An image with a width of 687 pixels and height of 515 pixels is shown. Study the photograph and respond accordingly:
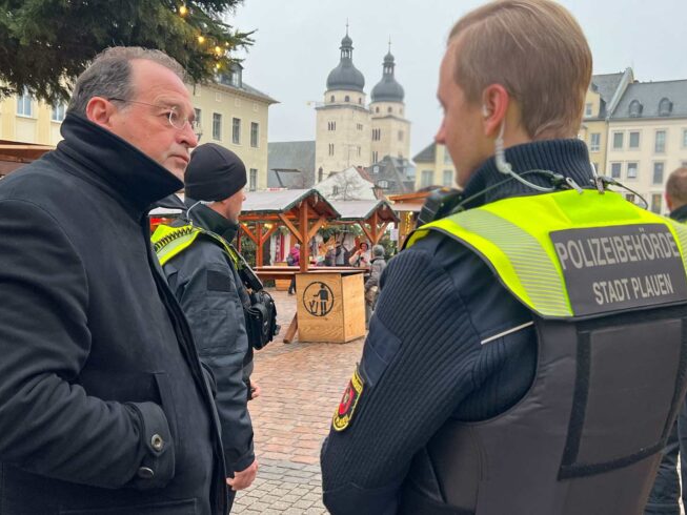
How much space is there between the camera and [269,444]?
6.16 m

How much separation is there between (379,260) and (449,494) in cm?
1272

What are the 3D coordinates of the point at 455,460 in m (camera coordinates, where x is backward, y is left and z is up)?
(-1.27, -0.21, -0.39)

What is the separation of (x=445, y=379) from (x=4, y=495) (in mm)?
1068

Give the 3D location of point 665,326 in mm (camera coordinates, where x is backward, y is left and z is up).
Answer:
(-1345, -656, -140)

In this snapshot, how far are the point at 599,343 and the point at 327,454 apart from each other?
587mm

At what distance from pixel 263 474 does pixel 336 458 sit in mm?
4180

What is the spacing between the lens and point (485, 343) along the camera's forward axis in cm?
120

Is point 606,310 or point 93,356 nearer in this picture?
point 606,310

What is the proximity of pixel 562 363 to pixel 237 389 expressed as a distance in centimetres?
187

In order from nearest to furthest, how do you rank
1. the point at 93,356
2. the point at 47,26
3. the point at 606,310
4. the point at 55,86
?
the point at 606,310
the point at 93,356
the point at 47,26
the point at 55,86

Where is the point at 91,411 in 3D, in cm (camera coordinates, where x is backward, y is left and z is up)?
(-142, 54, -33)

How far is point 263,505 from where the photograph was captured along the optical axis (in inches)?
182

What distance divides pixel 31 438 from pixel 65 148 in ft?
2.43

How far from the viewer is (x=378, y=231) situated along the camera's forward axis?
21.2 metres

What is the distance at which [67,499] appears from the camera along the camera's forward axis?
5.04 feet

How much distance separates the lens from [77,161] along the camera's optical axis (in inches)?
67.6

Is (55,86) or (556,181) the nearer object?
(556,181)

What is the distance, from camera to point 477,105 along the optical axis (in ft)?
4.31

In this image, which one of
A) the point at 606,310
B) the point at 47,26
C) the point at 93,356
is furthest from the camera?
the point at 47,26

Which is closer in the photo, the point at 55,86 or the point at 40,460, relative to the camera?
the point at 40,460

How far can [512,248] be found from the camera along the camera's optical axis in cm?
119

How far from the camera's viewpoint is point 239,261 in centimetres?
331
